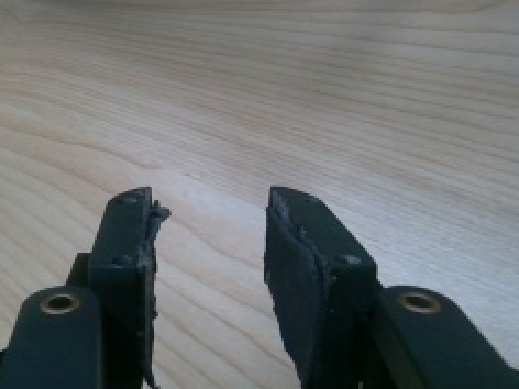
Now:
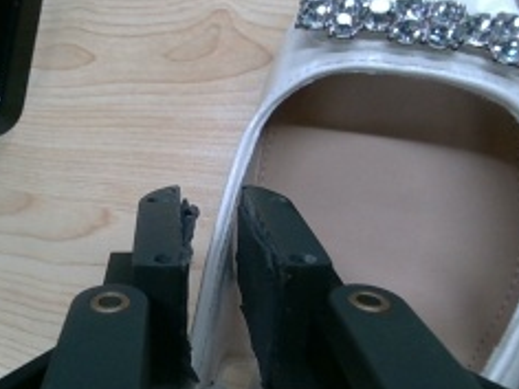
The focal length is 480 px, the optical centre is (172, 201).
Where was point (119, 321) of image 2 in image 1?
on the gripper
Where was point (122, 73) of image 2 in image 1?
out of view
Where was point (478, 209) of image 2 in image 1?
out of view
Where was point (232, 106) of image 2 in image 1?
out of view
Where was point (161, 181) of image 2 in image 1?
out of view
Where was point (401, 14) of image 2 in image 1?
out of view
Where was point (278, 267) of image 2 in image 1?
on the gripper
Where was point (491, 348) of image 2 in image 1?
out of view
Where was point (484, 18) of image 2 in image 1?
out of view
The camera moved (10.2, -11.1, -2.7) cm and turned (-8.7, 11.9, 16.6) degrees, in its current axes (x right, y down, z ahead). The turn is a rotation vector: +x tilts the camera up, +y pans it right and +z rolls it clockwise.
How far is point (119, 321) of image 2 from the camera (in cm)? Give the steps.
In image 1: it moves with the camera, so can't triangulate
Depth by eye: about 6.6 cm
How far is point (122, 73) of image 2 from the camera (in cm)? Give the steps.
In image 1: out of view, so can't triangulate
Depth by eye: about 17.6 cm
